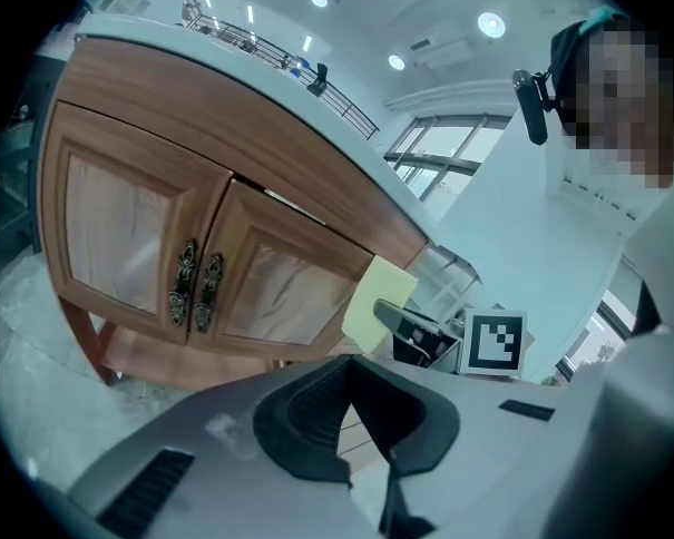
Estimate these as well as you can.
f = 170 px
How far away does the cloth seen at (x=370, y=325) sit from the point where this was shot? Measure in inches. Approximately 9.7 in.
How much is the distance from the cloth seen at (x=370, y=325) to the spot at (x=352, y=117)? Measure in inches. Around 253.3 in.
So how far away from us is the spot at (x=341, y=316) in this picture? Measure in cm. Somewhere near 30.4 cm.
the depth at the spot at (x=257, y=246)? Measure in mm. 182 mm.
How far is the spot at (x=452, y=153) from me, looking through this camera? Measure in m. 2.759 m.
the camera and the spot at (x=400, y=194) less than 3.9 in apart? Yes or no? no
